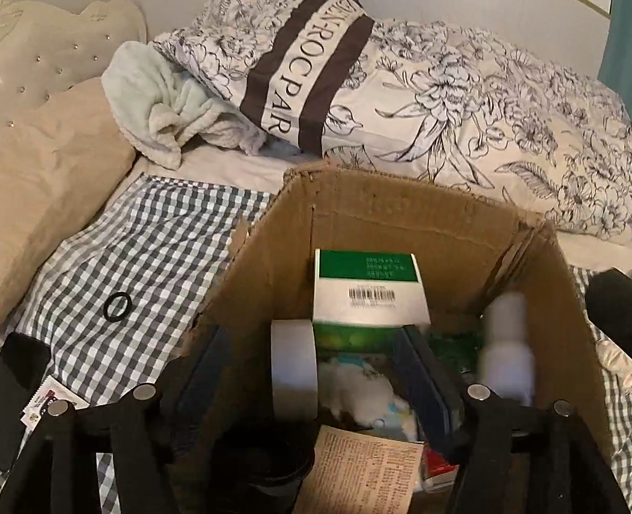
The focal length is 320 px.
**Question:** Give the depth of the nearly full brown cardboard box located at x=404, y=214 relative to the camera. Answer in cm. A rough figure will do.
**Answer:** Approximately 26 cm.

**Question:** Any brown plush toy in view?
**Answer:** Nope

